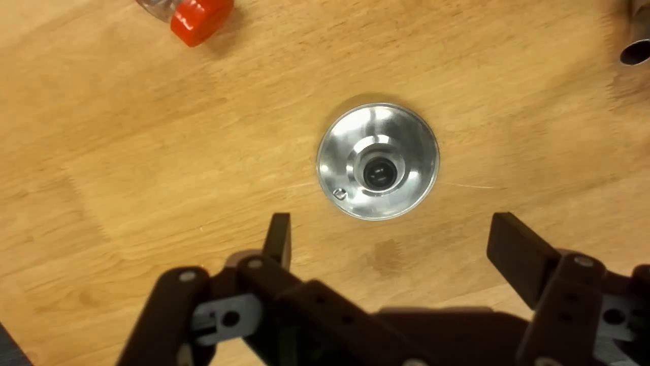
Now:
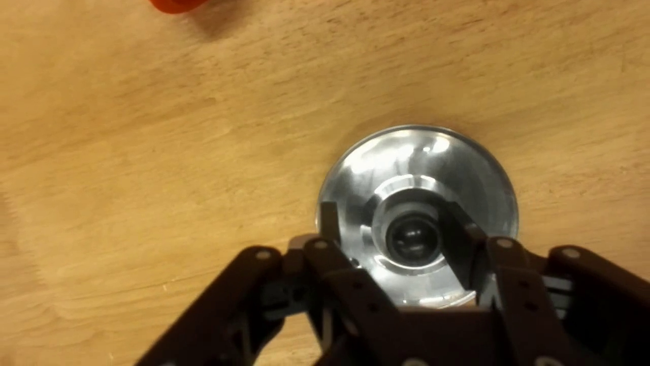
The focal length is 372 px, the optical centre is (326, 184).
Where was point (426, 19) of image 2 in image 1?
[363, 40]
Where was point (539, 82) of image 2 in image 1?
[433, 77]
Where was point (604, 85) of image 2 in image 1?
[470, 77]
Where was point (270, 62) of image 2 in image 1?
[263, 71]
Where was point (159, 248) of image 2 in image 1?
[194, 203]
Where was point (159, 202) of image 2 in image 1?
[191, 172]
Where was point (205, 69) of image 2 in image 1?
[217, 78]
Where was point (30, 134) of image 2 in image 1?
[86, 132]
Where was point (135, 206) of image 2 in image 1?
[174, 176]
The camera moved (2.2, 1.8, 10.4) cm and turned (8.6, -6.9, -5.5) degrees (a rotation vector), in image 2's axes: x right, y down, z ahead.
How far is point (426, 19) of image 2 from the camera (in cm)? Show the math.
In image 1: (363, 40)
Lens distortion: small
Without the rotation = (363, 40) rotated by (-8.6, 6.9, 5.5) degrees = (417, 105)
Parallax in y = 105 - 19 = 86 px
Pixels from centre = 105 - 184 = -79 px
Depth = (focal length * move down - pixels from centre * move ahead) / parallax = (372 * 1.8 - (-79) * 10.4) / 86 = (669.6 - (-821.6)) / 86 = 1491.2 / 86 = 17.3 cm
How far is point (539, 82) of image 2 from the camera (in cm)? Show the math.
In image 1: (433, 77)
Lens distortion: small
Without the rotation = (433, 77) rotated by (-8.6, 6.9, 5.5) degrees = (487, 145)
Parallax in y = 145 - 82 = 63 px
Pixels from centre = 145 - 184 = -39 px
Depth = (focal length * move down - pixels from centre * move ahead) / parallax = (372 * 1.8 - (-39) * 10.4) / 63 = (669.6 - (-405.6)) / 63 = 1075.2 / 63 = 17.1 cm
